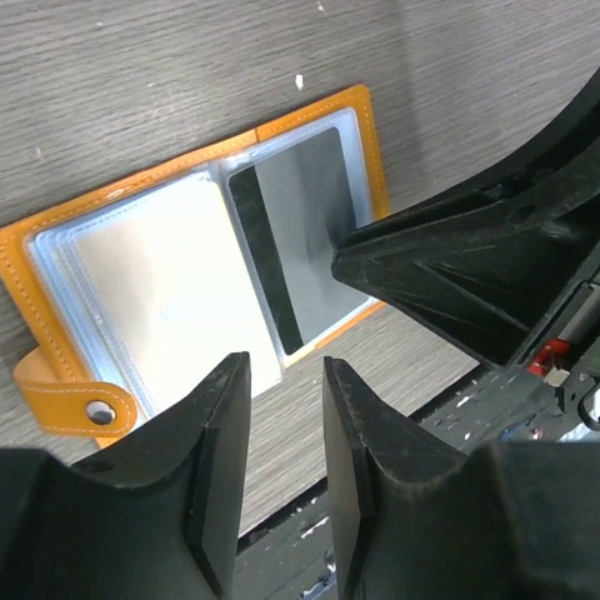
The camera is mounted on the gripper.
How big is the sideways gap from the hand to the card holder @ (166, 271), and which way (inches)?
1.7 inches left
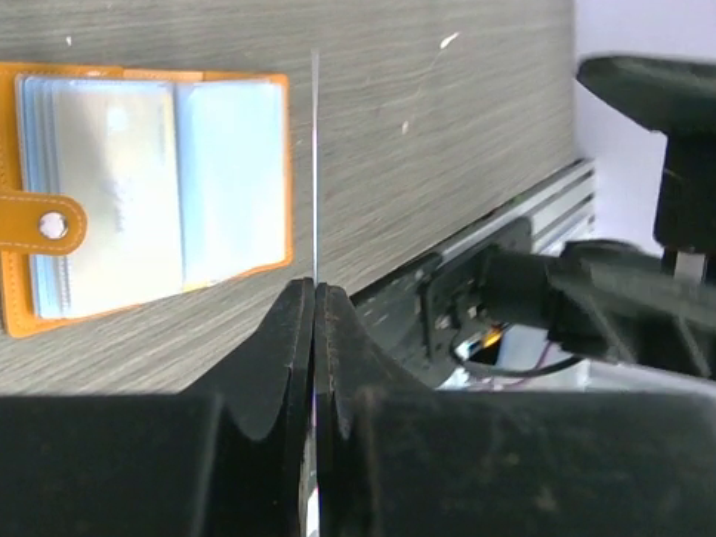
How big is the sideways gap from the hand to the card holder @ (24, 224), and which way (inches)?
3.9 inches left
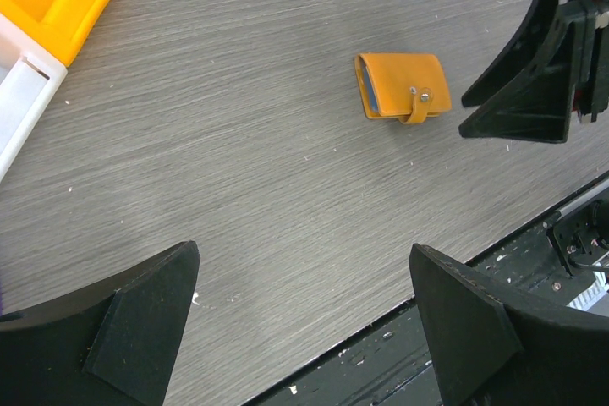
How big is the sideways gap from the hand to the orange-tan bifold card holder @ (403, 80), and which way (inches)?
4.2 inches right
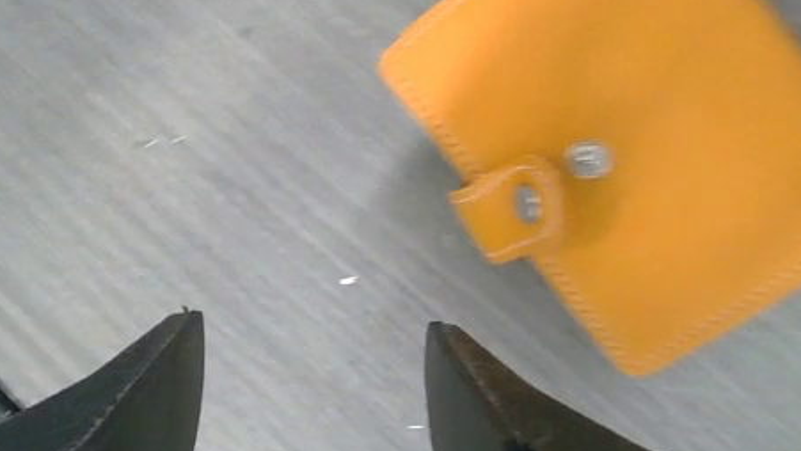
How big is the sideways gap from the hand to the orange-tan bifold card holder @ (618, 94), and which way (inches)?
2.8 inches right
